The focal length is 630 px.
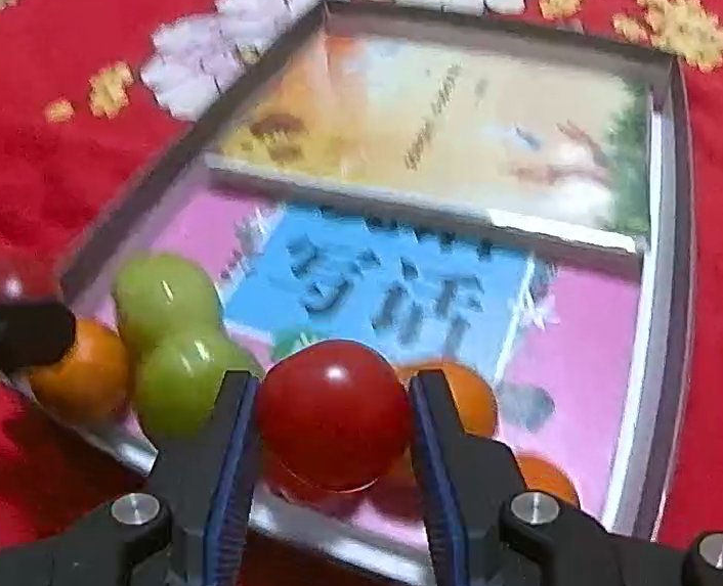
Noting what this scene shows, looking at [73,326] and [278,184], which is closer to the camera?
[73,326]

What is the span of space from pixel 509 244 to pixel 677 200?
78mm

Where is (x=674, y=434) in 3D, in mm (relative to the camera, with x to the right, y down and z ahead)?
(92, 43, 166)

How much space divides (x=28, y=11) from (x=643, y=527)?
1.858 ft

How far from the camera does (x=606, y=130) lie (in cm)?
29.2

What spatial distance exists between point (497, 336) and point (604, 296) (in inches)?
1.93

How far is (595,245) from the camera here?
0.240m

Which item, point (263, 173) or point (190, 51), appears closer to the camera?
point (263, 173)

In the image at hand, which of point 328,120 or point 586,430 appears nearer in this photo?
point 586,430

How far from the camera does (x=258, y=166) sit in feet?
0.930

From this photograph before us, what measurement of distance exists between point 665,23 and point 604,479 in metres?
0.315

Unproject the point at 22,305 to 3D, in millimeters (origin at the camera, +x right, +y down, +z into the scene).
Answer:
(-82, 5, 137)

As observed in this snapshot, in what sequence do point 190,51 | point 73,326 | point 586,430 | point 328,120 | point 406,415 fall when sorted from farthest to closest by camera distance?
point 190,51 → point 328,120 → point 586,430 → point 73,326 → point 406,415

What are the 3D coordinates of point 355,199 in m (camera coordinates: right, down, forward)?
(-0.002, -0.040, 0.271)

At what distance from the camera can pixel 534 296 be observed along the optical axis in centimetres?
24.0

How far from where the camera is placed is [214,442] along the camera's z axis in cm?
9.6

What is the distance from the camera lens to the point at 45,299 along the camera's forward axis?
14.7cm

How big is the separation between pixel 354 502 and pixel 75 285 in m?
0.139

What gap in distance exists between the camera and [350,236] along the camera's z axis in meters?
0.267

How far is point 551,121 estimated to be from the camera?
300 millimetres

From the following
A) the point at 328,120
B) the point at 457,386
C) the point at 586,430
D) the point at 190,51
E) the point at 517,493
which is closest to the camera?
the point at 517,493

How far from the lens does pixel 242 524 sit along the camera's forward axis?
92 millimetres

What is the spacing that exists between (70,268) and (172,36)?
228 millimetres
